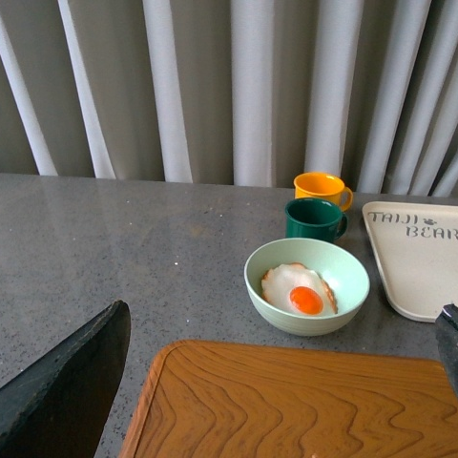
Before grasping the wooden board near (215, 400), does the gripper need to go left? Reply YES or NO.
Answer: YES.
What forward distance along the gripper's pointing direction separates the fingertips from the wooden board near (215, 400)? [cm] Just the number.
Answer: 12.8
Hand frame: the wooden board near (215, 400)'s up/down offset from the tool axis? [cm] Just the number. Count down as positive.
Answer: 20.9
